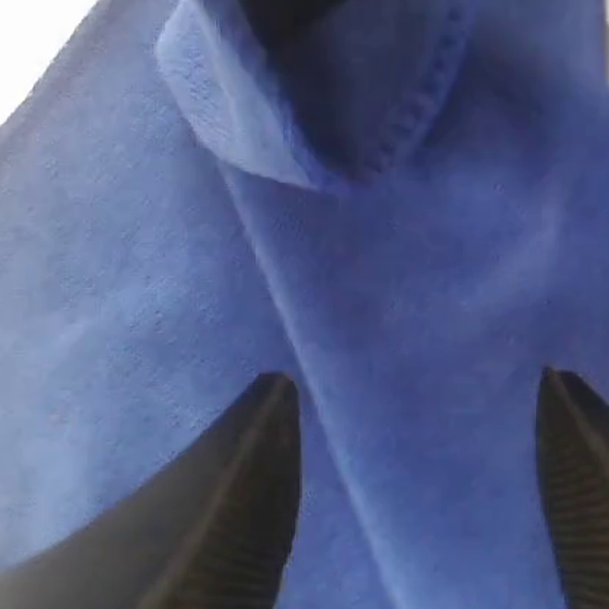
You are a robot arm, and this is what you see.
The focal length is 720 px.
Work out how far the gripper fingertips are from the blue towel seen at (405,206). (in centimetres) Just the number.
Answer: 5.9
